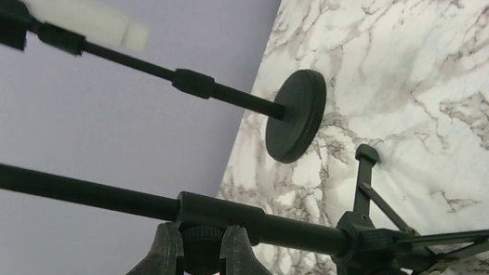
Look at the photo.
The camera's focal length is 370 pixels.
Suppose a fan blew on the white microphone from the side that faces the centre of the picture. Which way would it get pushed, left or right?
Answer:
Left.
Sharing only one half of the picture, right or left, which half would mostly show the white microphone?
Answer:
Left.
